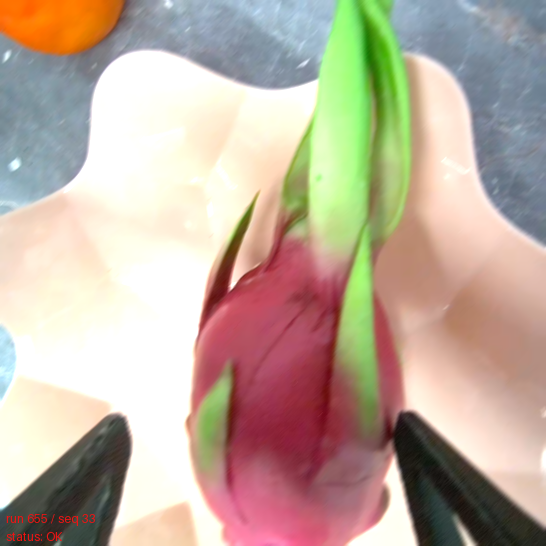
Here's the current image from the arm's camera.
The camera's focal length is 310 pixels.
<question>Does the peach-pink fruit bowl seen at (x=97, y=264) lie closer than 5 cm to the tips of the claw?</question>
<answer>No.</answer>
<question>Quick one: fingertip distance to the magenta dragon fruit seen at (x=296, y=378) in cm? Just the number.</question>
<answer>2.2</answer>
